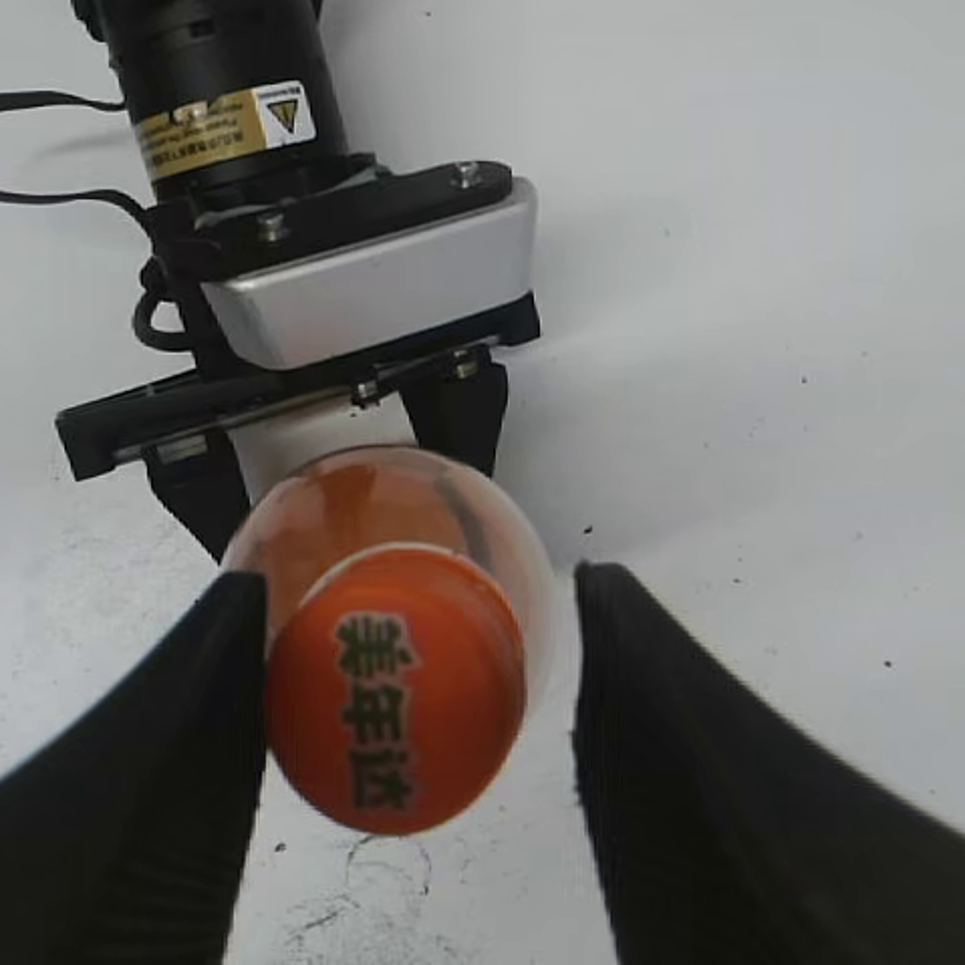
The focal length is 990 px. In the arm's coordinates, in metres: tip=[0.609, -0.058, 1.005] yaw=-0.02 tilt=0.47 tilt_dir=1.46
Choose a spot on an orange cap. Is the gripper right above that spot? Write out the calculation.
Orange cap: pixel (389, 687)
Going straight down, the gripper lands at: (426, 652)
Gap right in the image ≈ -0.005 m
Gap up in the image ≈ -0.001 m
Image right, in the arm's axes = (cos(yaw), sin(yaw)) = (cos(-0.02), sin(-0.02)) = (1.000, -0.020)
Image up, in the arm's axes = (-sin(yaw), cos(yaw)) = (0.020, 1.000)
Move = gap right × image right + gap up × image up = -0.005 × (1.000, -0.020) + (-0.001) × (0.020, 1.000) = (-0.005, -0.001) m
Goal = tip + move = (0.609, -0.058) + (-0.005, -0.001) = (0.604, -0.059) m
Distance to move = √((-0.005)² + (-0.001)²) = 0.005 m
Lined up (within 0.02 m)? 0.005 < 0.02, so yes
